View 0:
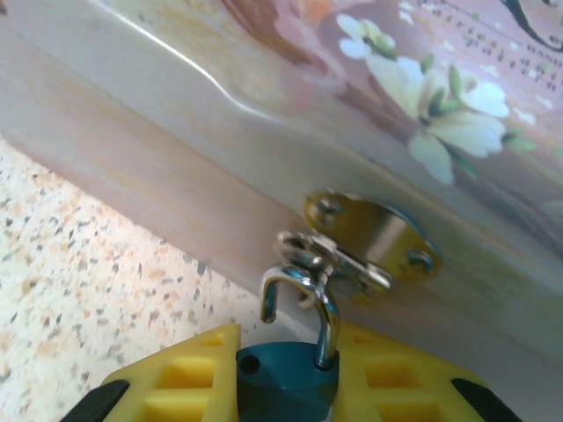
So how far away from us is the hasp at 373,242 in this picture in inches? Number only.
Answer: 2.7
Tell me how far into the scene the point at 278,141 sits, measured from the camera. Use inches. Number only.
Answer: 2.6
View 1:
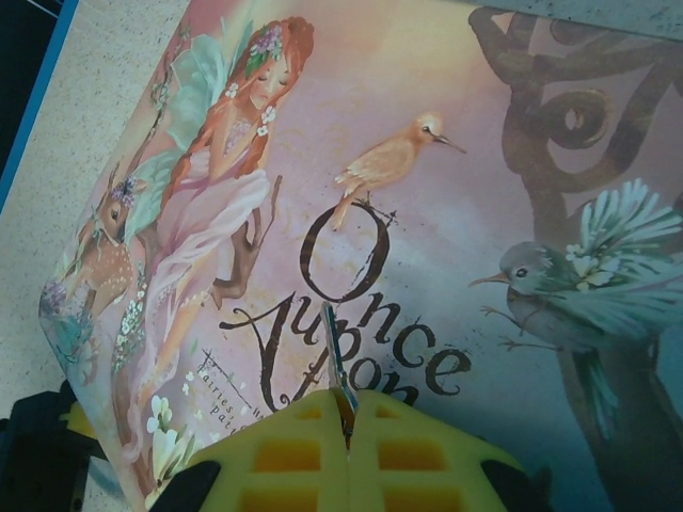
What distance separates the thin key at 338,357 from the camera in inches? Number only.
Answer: 4.0
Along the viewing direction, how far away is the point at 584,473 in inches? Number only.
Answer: 2.8
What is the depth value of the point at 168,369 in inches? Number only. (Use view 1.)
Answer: 5.4
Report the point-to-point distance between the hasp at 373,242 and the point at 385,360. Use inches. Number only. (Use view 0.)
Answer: 1.0
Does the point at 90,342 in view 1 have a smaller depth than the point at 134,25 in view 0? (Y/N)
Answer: N
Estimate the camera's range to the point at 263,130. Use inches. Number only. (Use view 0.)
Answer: 2.6
